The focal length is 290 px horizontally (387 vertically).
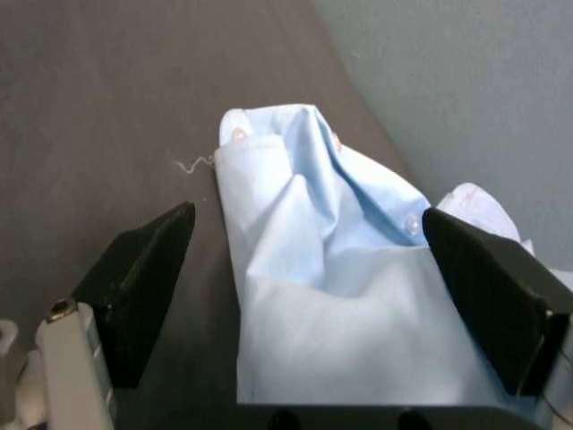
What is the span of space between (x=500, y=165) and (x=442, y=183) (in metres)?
0.079

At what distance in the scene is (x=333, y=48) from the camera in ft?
1.283

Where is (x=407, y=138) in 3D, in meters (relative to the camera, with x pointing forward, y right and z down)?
(0.452, 0.194, -0.091)

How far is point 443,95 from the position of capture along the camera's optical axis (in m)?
0.401

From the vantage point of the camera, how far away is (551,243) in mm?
483

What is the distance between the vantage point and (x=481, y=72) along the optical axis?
371 mm

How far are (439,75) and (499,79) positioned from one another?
7.1 centimetres

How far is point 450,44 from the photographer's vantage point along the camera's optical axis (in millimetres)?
362

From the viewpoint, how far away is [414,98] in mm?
414

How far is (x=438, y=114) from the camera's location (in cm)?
41.7

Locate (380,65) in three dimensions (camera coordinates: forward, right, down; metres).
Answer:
(0.403, 0.135, -0.157)

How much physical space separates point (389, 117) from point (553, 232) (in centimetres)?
31.0

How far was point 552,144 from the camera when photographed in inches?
15.58

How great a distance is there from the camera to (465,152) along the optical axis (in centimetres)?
43.8

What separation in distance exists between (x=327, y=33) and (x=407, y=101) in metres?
0.139

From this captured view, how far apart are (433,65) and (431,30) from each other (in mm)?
36

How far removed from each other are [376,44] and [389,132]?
4.24 inches

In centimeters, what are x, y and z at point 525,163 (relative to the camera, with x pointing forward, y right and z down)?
(42.1, 35.5, -5.8)
